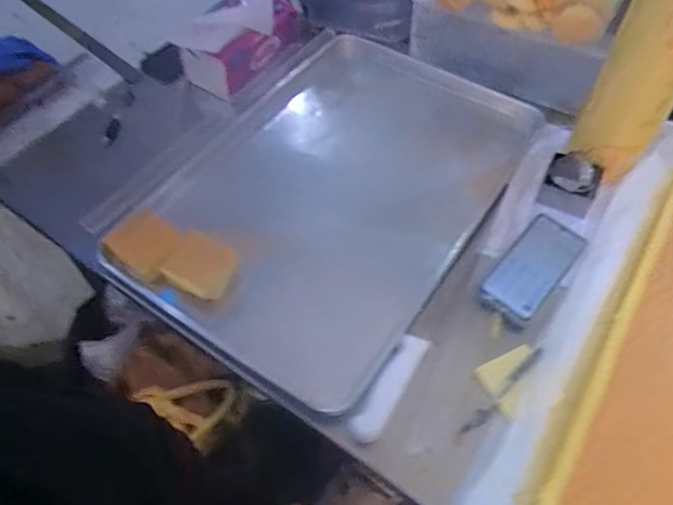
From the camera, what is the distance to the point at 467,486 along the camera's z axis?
0.56m

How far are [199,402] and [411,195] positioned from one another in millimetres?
406

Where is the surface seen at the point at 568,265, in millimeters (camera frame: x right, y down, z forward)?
(297, 17, 690)

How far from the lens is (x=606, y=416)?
585 mm

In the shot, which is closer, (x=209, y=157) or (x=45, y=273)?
(x=209, y=157)

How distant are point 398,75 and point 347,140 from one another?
0.17 m

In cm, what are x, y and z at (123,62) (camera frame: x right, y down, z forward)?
(-36.7, -32.7, 93.4)

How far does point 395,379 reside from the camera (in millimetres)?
625

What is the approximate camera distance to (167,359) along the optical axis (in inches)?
26.99

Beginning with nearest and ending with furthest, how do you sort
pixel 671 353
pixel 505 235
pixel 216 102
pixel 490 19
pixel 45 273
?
1. pixel 671 353
2. pixel 505 235
3. pixel 490 19
4. pixel 216 102
5. pixel 45 273

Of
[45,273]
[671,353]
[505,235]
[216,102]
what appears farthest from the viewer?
[45,273]

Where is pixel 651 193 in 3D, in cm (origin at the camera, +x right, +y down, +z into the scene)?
(41.6, -7.8, 71.4)

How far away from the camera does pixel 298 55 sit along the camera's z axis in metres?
0.91

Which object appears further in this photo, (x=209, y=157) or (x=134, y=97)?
(x=134, y=97)

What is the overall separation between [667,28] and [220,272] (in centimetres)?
58.7

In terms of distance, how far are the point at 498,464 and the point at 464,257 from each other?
10.22 inches

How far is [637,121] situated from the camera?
67.6cm

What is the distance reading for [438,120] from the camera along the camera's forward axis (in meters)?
0.87

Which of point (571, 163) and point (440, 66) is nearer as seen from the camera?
point (571, 163)

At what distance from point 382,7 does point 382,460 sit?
2.478ft

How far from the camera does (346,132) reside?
2.847ft

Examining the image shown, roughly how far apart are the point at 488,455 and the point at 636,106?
0.46m

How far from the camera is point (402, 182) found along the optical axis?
31.68 inches
